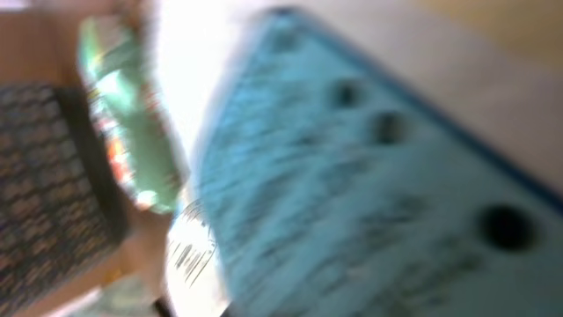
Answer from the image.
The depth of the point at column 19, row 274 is 45.6cm.
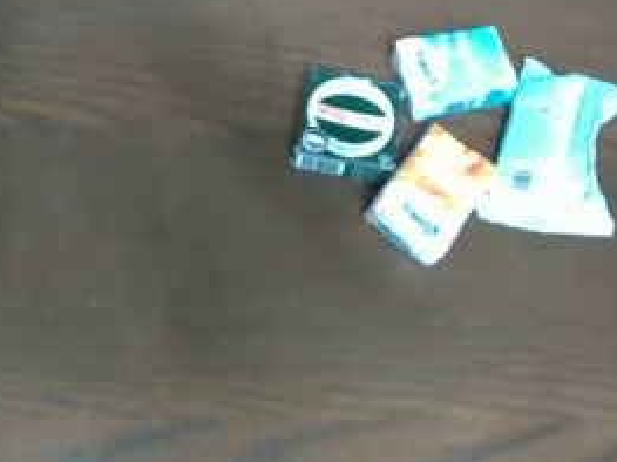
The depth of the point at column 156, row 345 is 43.8cm.
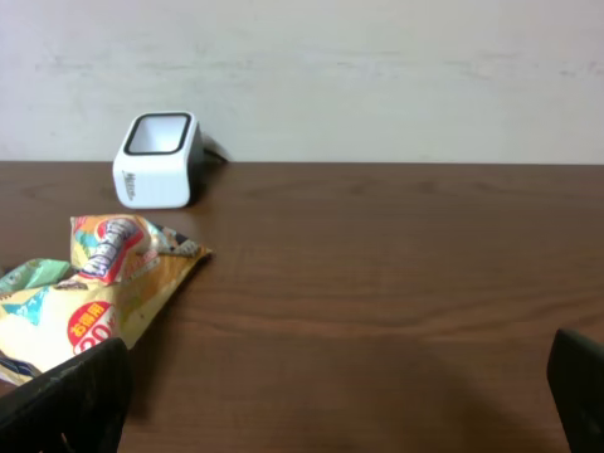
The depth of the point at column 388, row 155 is 60.3cm.
